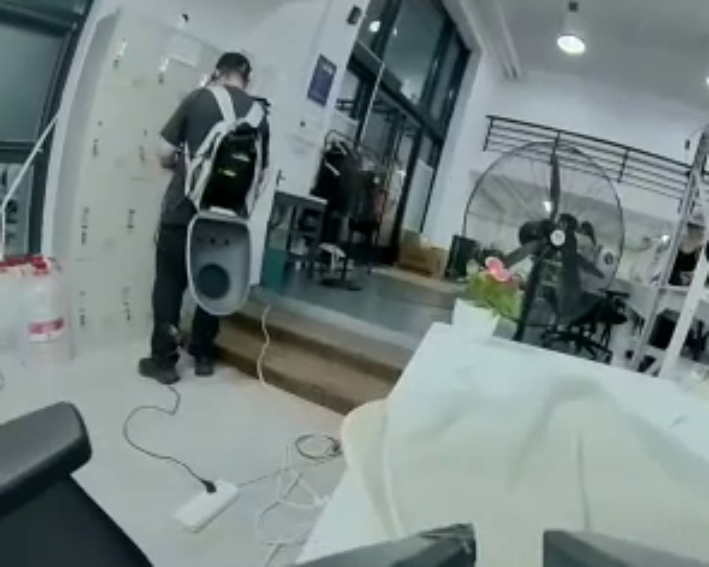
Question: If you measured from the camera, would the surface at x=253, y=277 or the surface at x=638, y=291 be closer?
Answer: the surface at x=638, y=291

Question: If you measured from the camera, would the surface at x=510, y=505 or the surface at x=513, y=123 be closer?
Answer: the surface at x=510, y=505

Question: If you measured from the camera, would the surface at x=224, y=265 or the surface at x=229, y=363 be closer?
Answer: the surface at x=224, y=265

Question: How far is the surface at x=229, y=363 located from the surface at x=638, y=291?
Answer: approximately 2.72 meters

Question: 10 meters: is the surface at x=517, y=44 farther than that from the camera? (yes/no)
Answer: no

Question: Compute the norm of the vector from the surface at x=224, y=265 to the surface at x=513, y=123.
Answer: approximately 7.04 meters

